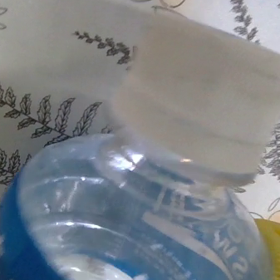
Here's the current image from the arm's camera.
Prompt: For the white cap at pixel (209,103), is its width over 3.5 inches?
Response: no

